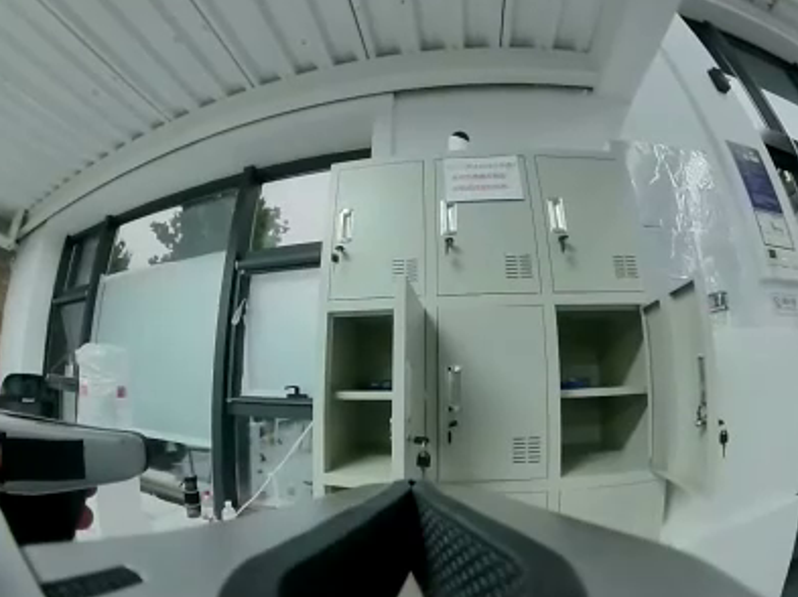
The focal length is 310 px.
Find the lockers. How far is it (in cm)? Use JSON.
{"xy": [488, 360], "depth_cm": 72.0}
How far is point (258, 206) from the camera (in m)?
1.859
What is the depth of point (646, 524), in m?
0.598
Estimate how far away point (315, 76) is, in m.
1.424
